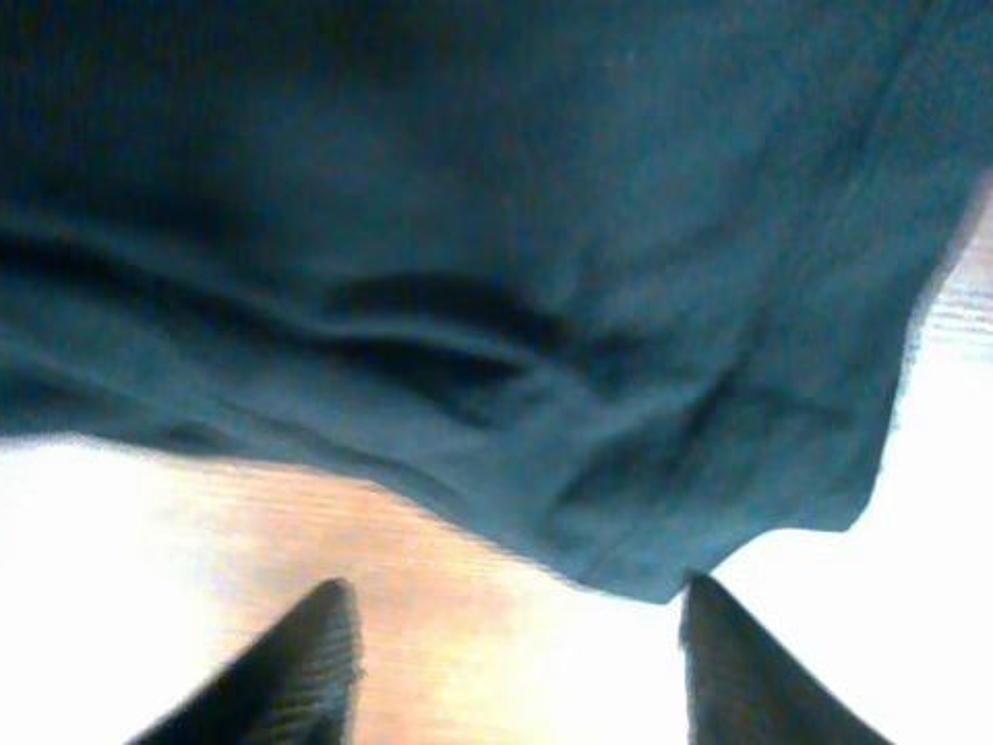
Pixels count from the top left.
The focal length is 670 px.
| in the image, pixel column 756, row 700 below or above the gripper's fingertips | below |
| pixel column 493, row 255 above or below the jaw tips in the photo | above |
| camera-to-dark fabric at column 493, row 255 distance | 13 centimetres |
